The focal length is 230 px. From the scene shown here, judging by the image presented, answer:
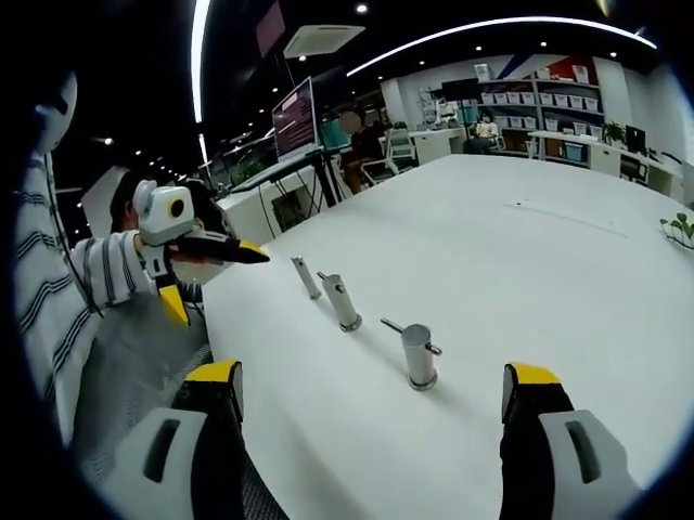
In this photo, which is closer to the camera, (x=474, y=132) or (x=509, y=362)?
(x=509, y=362)

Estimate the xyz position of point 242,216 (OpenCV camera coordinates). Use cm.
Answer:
(-105.0, -43.2, 179.8)

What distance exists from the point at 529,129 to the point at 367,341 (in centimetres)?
536.6

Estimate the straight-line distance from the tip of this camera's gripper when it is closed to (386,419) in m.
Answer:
0.07

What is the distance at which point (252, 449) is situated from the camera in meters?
0.14

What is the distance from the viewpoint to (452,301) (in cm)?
24.1

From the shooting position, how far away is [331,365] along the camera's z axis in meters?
0.21

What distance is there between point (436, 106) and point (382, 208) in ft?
14.39

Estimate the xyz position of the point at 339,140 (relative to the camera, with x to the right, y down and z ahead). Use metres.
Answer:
(-0.184, -1.046, 1.721)

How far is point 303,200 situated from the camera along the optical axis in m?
2.22

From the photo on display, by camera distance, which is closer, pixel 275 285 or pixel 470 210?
pixel 275 285

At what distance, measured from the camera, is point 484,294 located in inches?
9.24

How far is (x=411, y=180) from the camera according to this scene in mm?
705

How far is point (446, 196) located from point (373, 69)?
613.6cm

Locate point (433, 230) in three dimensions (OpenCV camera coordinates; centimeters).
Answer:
(12.5, -6.2, 38.9)

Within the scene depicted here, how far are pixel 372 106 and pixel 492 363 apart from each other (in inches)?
264.59

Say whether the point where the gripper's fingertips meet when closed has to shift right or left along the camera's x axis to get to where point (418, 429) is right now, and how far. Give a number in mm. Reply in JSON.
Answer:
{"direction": "right", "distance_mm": 38}

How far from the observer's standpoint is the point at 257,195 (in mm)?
1768

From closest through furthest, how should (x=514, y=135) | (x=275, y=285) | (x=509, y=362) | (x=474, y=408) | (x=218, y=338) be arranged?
(x=474, y=408), (x=509, y=362), (x=218, y=338), (x=275, y=285), (x=514, y=135)

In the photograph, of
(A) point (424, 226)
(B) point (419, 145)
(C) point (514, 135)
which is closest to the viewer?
(A) point (424, 226)

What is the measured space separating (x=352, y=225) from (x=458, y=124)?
3908 millimetres

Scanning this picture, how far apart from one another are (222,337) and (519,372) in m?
0.36

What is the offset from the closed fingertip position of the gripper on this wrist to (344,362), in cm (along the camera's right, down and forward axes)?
(-2.1, 3.4, 8.7)

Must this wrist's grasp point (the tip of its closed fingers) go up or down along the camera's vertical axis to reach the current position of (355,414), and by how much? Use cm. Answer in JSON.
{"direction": "down", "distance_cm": 6.2}

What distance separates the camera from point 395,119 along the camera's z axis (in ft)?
17.01

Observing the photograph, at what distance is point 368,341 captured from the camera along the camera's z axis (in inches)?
8.95
